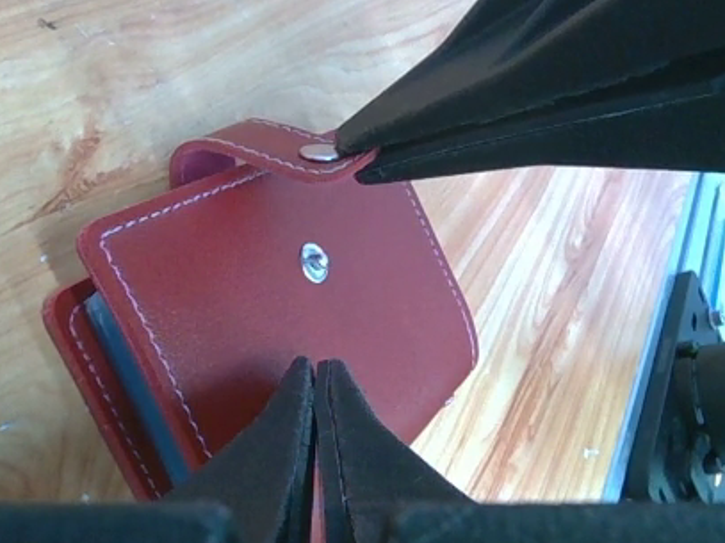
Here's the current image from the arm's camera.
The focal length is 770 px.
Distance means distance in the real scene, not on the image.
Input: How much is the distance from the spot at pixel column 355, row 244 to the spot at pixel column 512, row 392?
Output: 4.5 inches.
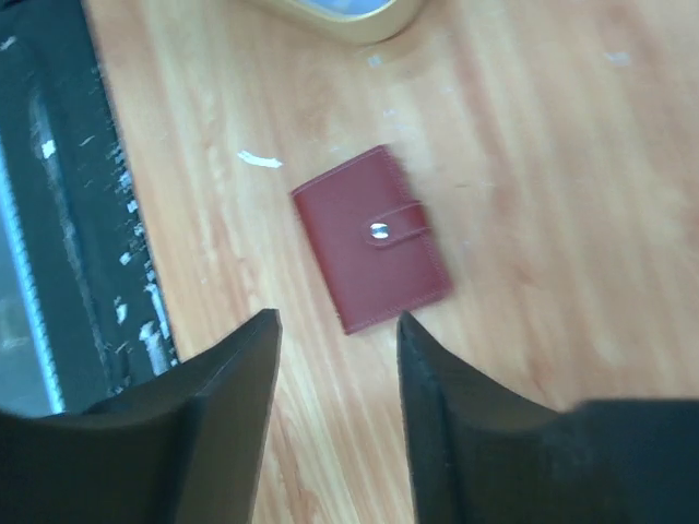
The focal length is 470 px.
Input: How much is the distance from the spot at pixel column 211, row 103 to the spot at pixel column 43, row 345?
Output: 9.8 inches.
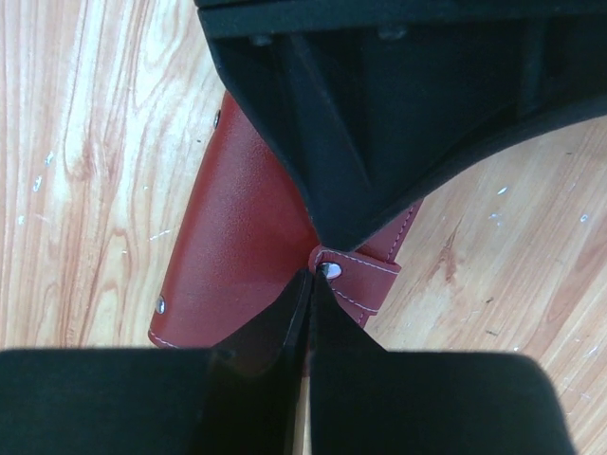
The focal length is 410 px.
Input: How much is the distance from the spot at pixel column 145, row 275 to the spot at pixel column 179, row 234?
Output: 1.0 inches.
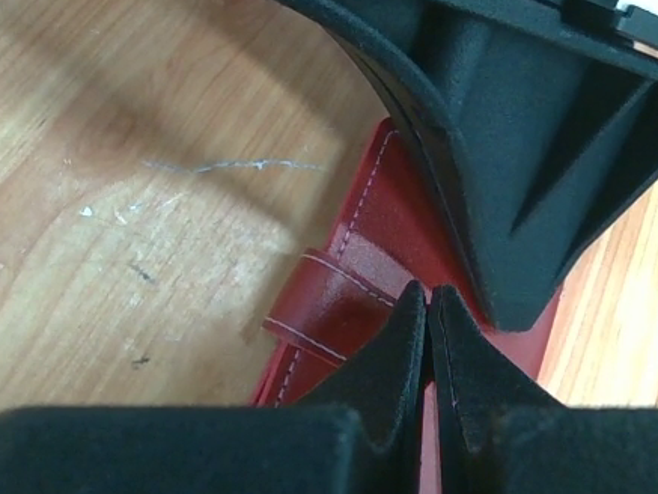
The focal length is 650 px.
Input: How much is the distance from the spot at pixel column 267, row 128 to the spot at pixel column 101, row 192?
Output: 1.6 inches.
